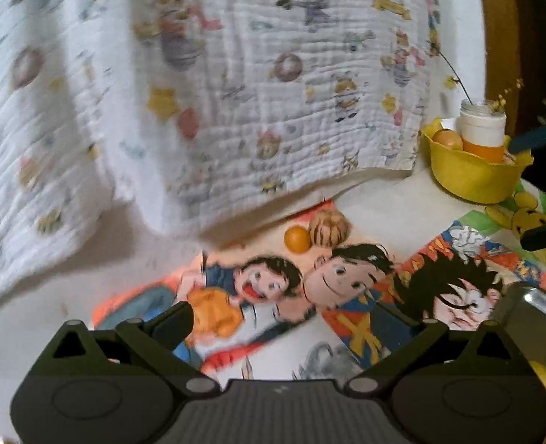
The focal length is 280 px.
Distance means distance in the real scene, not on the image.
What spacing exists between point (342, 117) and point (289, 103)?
0.273ft

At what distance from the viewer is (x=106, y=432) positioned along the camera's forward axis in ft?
0.11

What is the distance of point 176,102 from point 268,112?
10.6 cm

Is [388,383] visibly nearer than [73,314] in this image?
Yes

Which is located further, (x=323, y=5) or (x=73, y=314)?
(x=73, y=314)

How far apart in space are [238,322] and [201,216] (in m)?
0.12

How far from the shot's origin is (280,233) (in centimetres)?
37.7

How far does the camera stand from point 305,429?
0.135 ft

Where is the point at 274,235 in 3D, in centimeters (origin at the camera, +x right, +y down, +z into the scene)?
(0.1, 1.8, 37.5)

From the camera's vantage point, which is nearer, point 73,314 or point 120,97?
point 120,97

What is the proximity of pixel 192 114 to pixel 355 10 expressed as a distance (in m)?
0.24

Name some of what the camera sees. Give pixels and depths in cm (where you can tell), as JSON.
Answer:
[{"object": "metal tray", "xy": [533, 303]}, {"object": "white-and-orange cup", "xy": [483, 134], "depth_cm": 32.4}, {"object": "brown striped fruit", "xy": [329, 222], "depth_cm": 33.8}, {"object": "yellow bowl", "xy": [474, 172], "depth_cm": 33.3}, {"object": "printed white cloth", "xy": [241, 107], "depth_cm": 25.8}, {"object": "cartoon mat", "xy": [264, 284], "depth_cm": 32.0}]

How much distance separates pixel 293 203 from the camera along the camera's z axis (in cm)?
36.1

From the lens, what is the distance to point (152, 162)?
204 millimetres

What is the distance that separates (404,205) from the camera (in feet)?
1.34

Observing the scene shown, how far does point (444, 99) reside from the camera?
44.4cm

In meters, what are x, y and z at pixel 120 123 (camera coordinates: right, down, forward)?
(-0.119, -0.078, 0.183)

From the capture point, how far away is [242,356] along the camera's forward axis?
0.24 metres
